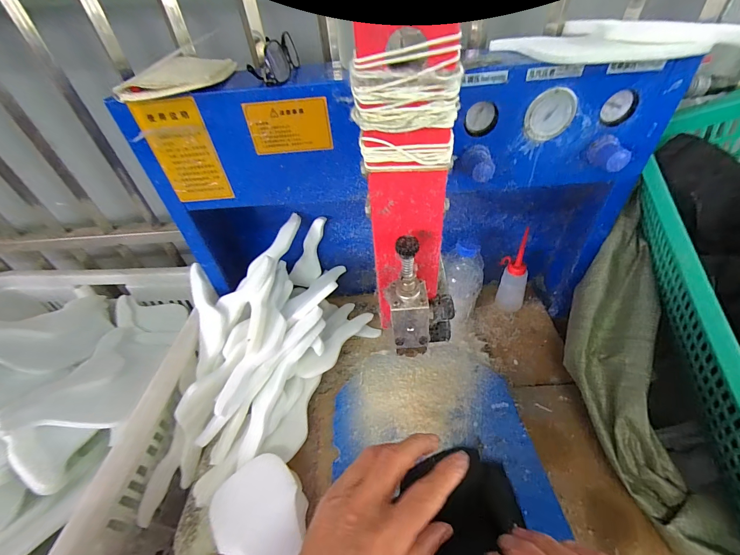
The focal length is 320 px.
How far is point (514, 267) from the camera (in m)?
0.586
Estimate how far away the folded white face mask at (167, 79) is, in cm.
39.1
